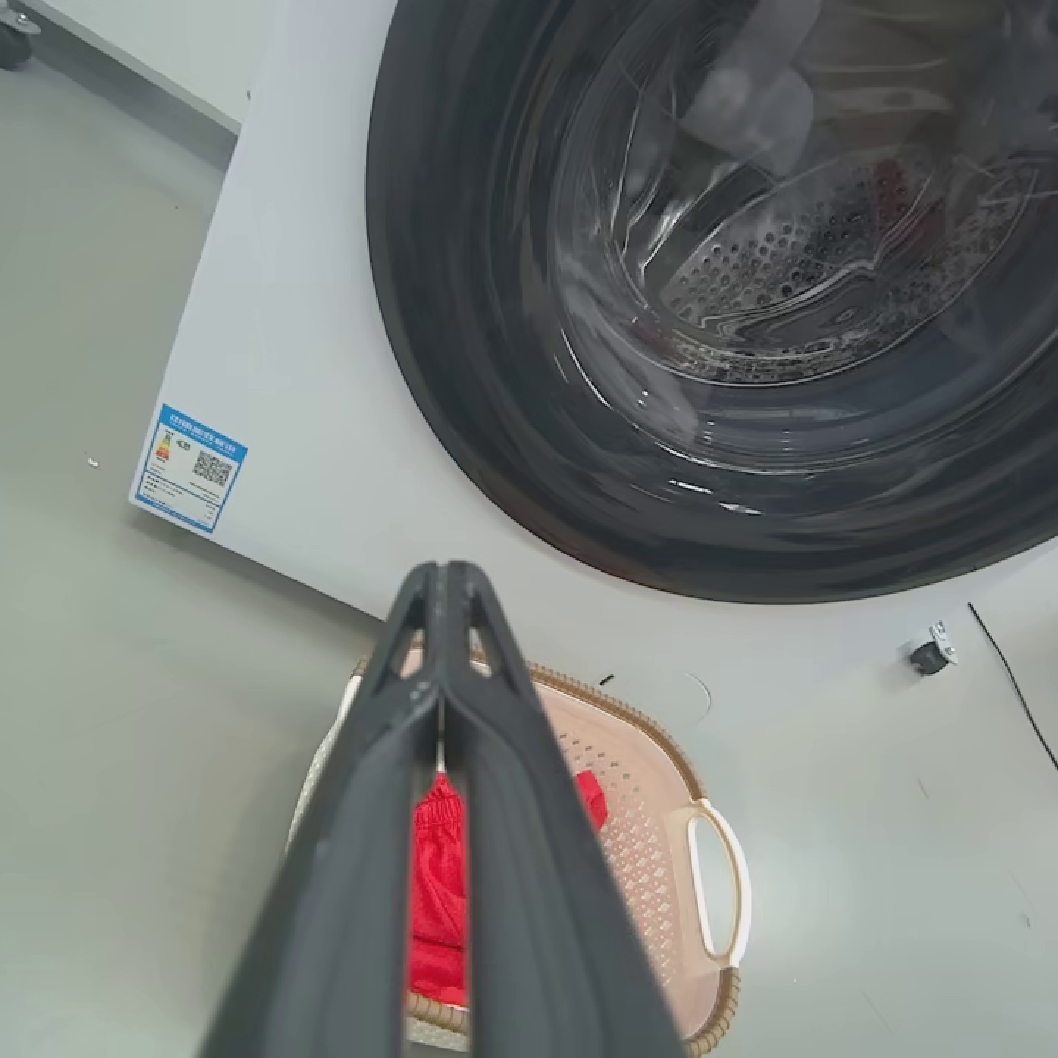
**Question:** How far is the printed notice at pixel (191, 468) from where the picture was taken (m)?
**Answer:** I'd estimate 0.566 m.

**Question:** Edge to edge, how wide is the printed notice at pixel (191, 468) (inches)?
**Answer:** roughly 2.8 in

